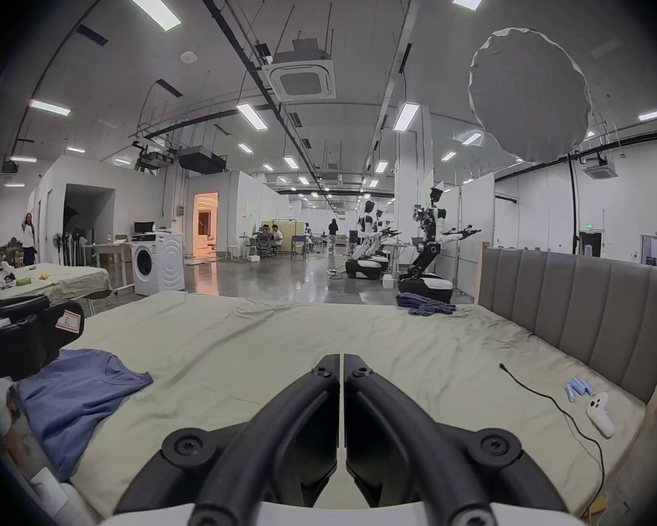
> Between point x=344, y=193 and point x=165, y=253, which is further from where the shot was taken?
point x=344, y=193
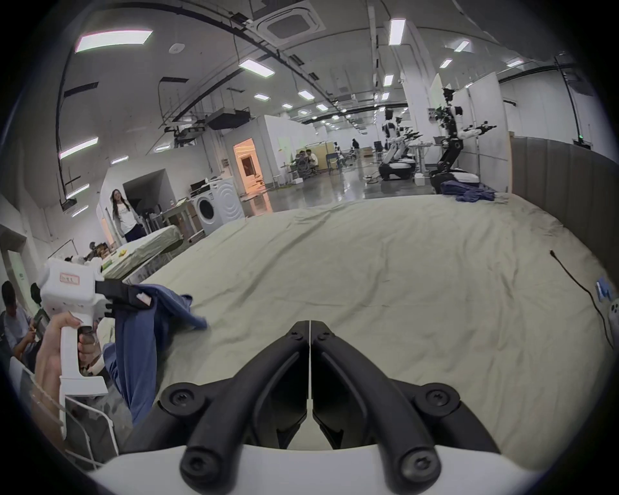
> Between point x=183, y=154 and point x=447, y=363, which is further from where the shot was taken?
point x=183, y=154
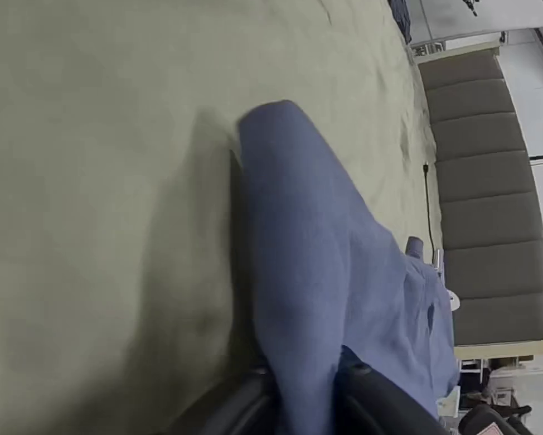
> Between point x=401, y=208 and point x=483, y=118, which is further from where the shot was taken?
point x=483, y=118
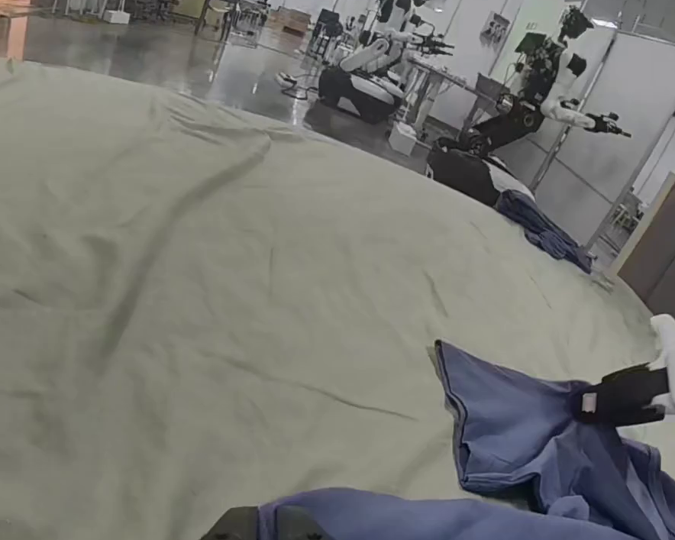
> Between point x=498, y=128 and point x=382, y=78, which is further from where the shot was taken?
point x=382, y=78
